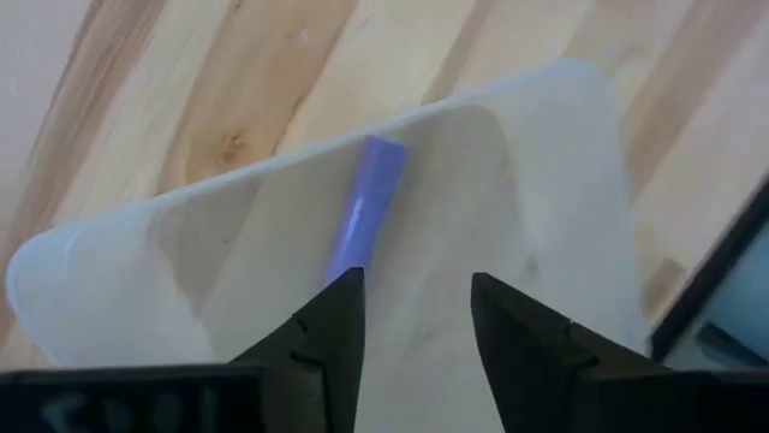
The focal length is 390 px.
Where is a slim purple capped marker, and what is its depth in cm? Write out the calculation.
Position in the image: (365, 207)
Endpoints: (347, 209), (382, 220)
Span in pixels = sqrt((382 - 347)^2 + (220 - 209)^2) = 37 px
Real span ≈ 1.8 cm
Depth = focal length * real span / span in pixels = 390 * 1.8 / 37 = 19.0 cm
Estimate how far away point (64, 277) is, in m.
0.176
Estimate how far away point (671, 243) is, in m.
0.223
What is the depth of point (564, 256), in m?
0.214
